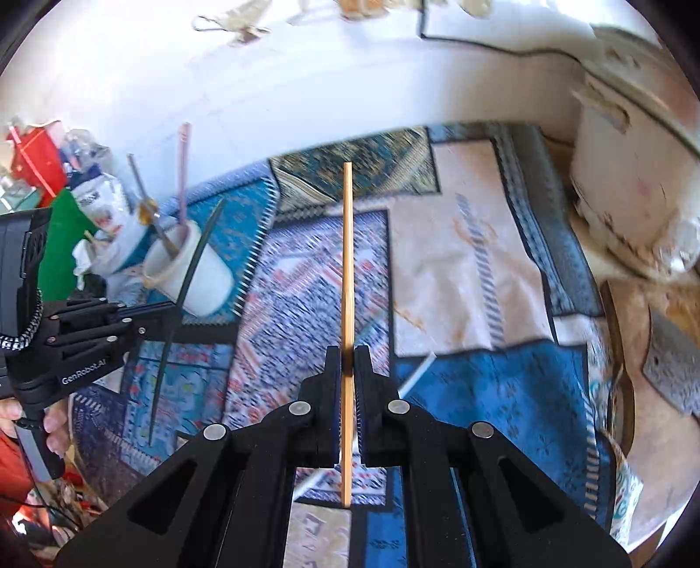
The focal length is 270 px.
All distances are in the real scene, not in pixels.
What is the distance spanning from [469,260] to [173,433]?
1.289ft

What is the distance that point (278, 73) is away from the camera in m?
0.264

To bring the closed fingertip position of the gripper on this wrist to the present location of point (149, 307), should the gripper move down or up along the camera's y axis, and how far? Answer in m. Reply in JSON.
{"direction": "up", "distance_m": 0.022}

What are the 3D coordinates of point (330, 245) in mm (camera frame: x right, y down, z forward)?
(-14, -53, 328)

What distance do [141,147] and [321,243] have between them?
0.399 metres

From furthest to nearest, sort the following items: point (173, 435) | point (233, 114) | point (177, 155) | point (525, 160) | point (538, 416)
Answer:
point (177, 155) > point (233, 114) > point (525, 160) > point (173, 435) > point (538, 416)

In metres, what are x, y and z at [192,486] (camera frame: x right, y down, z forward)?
(-0.035, 0.047, 0.043)

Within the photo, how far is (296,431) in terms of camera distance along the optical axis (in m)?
0.070

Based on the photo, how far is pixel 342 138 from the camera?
35.2 centimetres

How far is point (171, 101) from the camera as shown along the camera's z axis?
0.912 ft

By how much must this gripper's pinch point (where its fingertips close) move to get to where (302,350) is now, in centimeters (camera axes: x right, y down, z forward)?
(-4.1, 2.5, 13.2)

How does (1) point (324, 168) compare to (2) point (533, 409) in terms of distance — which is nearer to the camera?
(2) point (533, 409)

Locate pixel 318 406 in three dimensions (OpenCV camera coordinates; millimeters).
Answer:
(-8, 38, 81)

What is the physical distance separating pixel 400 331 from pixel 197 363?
239 millimetres

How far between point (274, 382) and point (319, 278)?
125mm

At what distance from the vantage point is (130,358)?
32.0 cm

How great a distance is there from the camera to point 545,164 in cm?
25.7

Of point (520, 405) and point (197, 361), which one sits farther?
point (197, 361)

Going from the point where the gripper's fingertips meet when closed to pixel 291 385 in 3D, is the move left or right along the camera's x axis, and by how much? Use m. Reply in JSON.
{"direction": "left", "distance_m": 0.050}

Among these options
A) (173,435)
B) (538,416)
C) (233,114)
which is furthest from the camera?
(233,114)

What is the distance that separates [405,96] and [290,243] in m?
0.257

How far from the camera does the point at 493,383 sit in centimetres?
19.2

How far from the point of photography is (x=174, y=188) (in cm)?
43.0

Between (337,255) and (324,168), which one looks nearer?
(337,255)

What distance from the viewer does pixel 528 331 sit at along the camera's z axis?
20.1 cm

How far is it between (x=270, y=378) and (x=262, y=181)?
312 mm

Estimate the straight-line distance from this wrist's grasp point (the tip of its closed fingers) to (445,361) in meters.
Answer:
0.131
